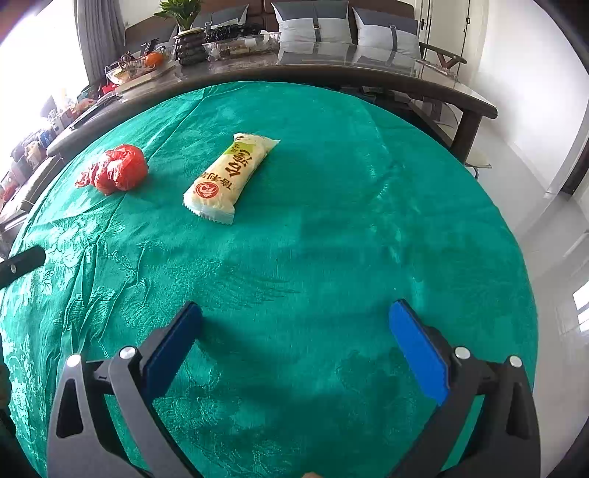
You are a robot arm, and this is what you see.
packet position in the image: 230,177
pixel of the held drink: no held drink in this image
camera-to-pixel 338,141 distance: 202 millimetres
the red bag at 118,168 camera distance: 153 millimetres
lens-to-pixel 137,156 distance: 163 millimetres
